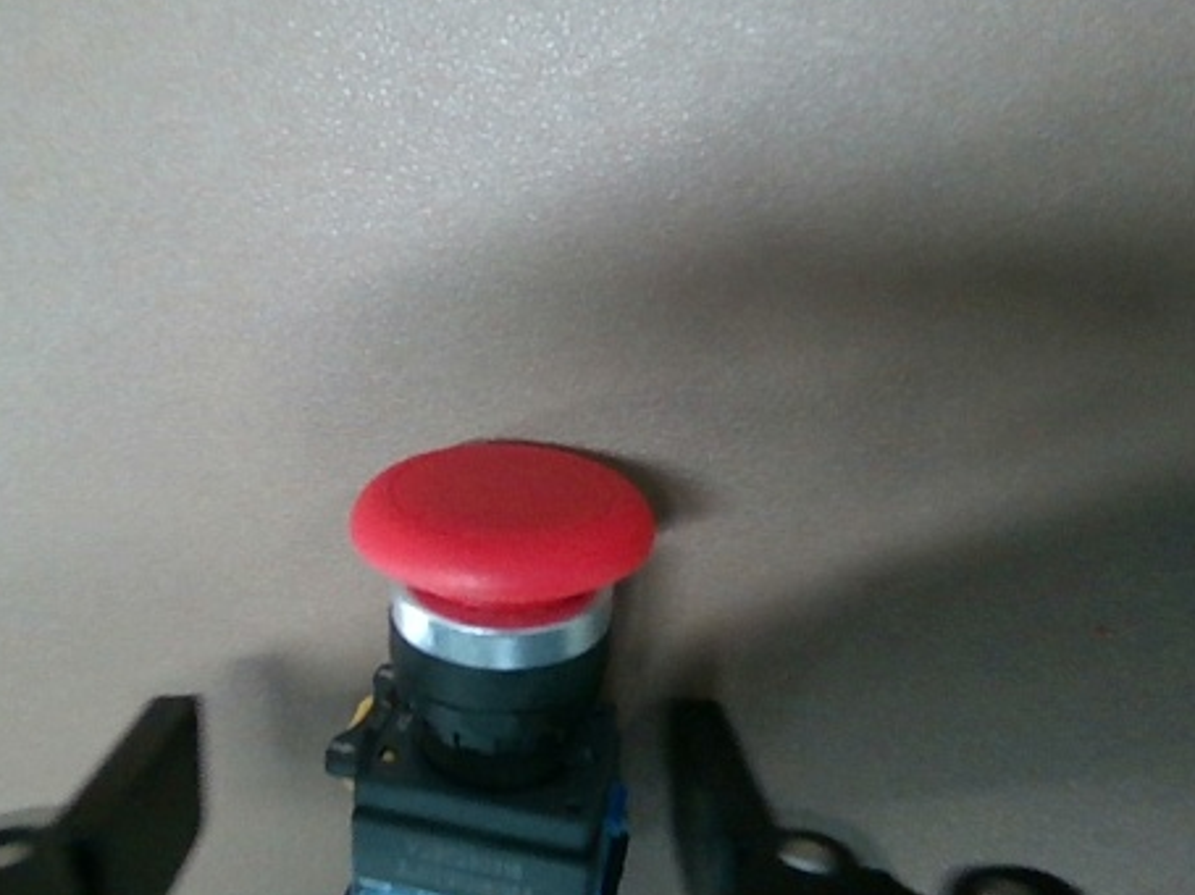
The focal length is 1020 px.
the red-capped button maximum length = 0.039 metres.
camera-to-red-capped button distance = 0.126 metres.
